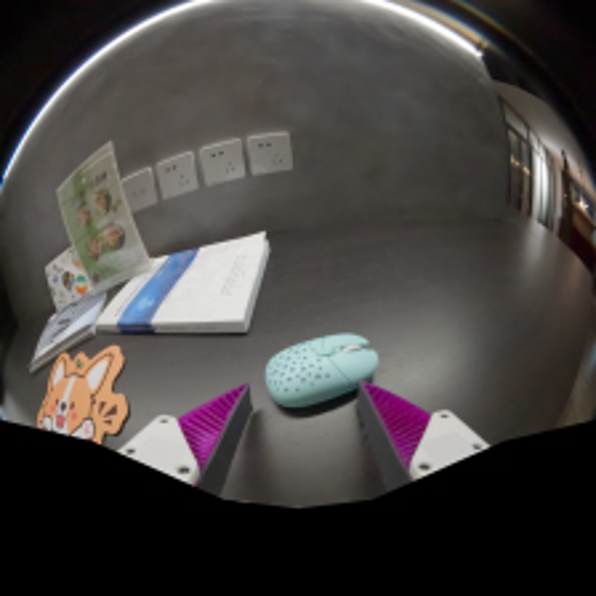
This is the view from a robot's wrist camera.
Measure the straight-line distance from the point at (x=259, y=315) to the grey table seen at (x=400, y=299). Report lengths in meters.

Around 0.189 m, point to point.

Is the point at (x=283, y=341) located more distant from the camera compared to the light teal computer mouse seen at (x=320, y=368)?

Yes.

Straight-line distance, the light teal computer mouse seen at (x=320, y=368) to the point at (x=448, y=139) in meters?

Estimated: 0.700 m.

